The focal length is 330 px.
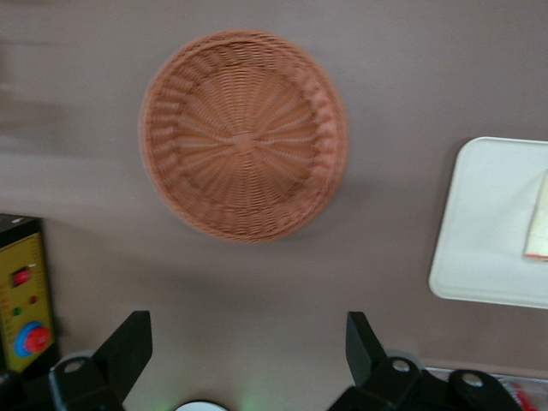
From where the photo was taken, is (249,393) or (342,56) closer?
(342,56)

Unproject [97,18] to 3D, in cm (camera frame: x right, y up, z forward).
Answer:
(-26.4, 28.2, 48.6)

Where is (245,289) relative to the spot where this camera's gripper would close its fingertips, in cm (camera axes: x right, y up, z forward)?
(-4.3, -8.9, 42.4)

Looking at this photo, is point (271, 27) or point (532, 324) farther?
point (532, 324)

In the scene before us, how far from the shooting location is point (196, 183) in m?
0.53

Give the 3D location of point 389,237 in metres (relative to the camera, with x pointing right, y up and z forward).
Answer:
(0.183, -0.045, 0.539)

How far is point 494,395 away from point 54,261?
695 mm

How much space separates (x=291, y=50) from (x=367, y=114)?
14.8 centimetres

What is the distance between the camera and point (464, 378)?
9.6cm

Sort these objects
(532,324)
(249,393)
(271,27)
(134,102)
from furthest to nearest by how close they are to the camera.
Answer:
(249,393) → (532,324) → (134,102) → (271,27)

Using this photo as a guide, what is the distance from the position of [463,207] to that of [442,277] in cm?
12.2

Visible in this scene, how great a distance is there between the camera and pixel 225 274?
1.914 ft

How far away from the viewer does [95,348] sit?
65.1 centimetres

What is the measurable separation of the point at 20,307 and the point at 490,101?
80.0 centimetres

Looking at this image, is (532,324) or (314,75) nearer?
(314,75)

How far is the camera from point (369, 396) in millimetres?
84

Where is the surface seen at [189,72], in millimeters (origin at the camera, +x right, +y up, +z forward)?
(-121, 192, 461)

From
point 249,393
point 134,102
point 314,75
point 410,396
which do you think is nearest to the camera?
point 410,396

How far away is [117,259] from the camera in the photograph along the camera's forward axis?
0.59 metres

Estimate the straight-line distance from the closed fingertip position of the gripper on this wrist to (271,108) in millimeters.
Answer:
382

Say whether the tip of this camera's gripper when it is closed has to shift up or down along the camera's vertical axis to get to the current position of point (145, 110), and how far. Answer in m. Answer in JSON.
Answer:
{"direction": "up", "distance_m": 0.190}

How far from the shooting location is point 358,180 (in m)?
0.52

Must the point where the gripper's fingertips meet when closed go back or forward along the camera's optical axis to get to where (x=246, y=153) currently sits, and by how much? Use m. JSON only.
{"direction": "forward", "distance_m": 0.347}

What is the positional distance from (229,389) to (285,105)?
54.2 cm

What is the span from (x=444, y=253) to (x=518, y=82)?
0.27m

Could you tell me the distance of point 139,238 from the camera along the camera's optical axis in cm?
57.8

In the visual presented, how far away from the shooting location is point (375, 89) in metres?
0.48
